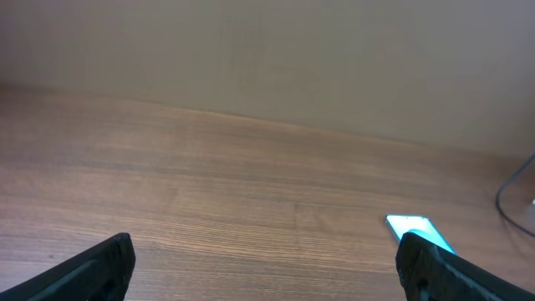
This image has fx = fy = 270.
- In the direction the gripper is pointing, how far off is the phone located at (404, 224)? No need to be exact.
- 225 millimeters
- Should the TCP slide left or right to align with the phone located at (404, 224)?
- right
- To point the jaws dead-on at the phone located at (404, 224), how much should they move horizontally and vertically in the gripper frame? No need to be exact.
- right: 192 millimeters, down: 187 millimeters
